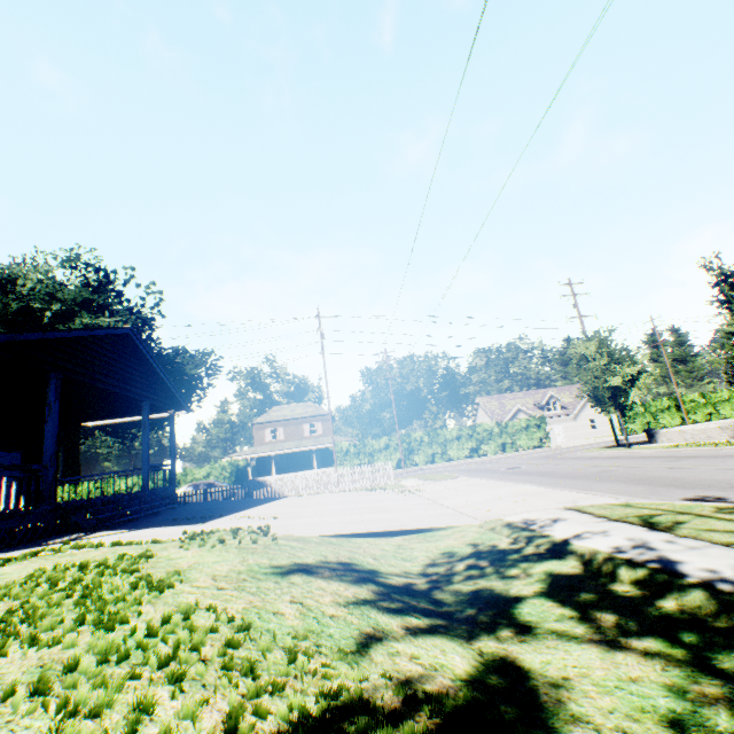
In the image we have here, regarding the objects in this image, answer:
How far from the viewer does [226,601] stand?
10.5 ft

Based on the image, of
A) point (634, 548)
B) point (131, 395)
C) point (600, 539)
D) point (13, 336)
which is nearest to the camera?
point (634, 548)

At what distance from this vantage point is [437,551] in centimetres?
614

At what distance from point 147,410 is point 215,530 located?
10615 mm

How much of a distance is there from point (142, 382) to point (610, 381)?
23709 mm

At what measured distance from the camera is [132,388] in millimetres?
13758

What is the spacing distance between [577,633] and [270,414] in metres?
48.9

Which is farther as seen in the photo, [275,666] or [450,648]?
[450,648]

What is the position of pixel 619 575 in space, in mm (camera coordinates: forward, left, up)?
(4125, -2842, -2340)

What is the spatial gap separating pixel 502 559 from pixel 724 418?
5142 cm

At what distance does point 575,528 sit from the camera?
19.7ft

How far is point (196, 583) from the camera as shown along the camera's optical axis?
365 cm

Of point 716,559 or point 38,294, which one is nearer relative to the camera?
point 716,559

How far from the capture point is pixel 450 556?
5.77 m

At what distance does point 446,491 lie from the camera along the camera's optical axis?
13711mm

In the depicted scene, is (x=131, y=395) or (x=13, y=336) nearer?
(x=13, y=336)

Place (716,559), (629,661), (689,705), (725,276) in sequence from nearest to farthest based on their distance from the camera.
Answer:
1. (689,705)
2. (629,661)
3. (716,559)
4. (725,276)

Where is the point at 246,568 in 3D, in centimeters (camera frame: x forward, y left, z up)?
(407, 134, -223)

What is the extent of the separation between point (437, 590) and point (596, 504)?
495 cm

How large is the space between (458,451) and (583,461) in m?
19.3

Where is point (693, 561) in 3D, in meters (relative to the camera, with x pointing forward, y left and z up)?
(4.04, -3.59, -2.14)

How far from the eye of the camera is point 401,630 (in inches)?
121

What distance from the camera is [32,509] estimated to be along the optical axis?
8555mm
